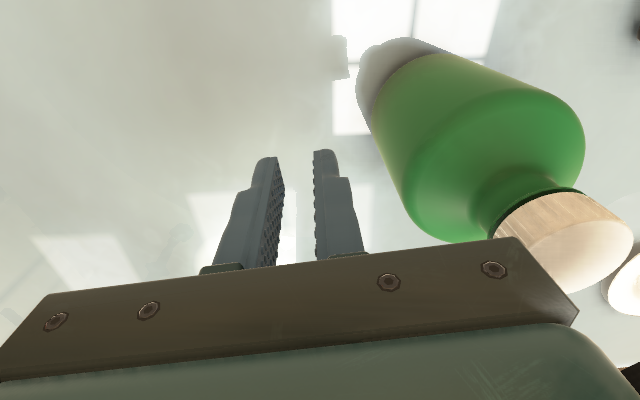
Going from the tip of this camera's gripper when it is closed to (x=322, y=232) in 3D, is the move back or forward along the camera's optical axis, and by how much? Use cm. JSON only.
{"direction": "back", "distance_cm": 5.7}

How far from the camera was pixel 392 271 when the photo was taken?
0.062 metres

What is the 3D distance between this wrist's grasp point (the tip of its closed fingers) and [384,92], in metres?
0.101

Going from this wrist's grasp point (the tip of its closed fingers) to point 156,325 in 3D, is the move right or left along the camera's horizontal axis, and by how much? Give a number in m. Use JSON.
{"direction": "left", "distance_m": 0.022}

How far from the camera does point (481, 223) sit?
0.438 ft

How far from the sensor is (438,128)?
0.443 ft

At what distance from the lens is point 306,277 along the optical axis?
6.4cm

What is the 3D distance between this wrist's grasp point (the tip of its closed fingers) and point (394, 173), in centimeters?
5.7

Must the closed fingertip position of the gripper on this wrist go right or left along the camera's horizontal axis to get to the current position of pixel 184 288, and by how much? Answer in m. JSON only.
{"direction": "left", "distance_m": 0.019}

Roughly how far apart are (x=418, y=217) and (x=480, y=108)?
6.0 centimetres

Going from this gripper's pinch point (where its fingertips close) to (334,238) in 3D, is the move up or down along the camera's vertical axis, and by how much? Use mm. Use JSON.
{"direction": "down", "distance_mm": 27}

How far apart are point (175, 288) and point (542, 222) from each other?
11.5cm

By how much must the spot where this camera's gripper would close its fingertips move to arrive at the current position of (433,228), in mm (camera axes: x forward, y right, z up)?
(9, 72, -31)

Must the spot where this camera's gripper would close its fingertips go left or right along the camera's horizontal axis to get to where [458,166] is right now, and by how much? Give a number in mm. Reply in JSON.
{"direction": "right", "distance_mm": 73}

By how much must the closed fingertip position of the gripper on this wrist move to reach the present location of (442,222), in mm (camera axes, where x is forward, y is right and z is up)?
(1, 74, -27)

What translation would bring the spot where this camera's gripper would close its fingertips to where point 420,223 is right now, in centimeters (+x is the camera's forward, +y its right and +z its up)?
(1.0, 6.6, -2.8)

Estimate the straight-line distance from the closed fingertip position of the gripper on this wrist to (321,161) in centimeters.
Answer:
2.2

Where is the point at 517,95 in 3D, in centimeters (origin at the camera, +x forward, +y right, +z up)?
(12.6, 8.4, 4.5)

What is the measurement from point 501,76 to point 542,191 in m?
0.071

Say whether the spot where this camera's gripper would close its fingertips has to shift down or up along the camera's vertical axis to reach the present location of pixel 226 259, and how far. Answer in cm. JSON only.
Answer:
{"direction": "down", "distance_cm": 3.3}
